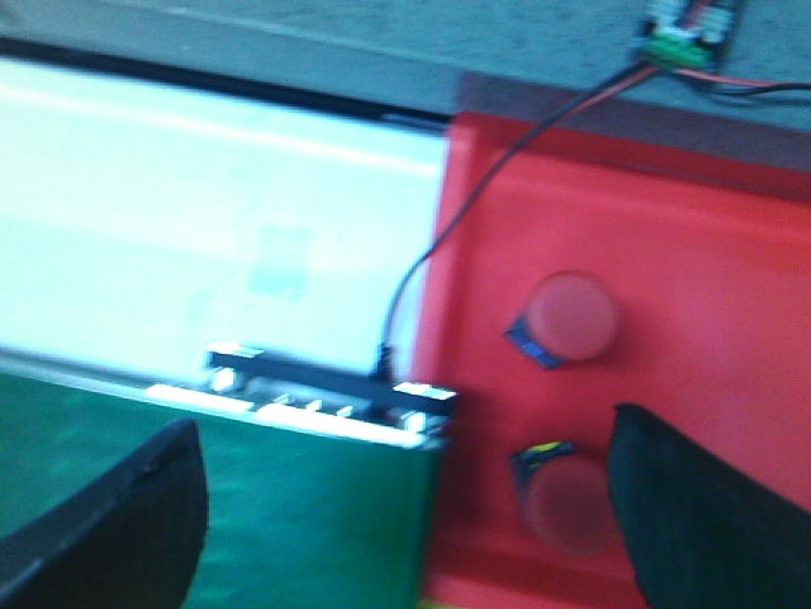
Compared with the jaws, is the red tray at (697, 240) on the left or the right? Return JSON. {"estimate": "right"}
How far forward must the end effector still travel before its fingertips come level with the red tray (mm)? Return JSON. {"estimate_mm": 227}
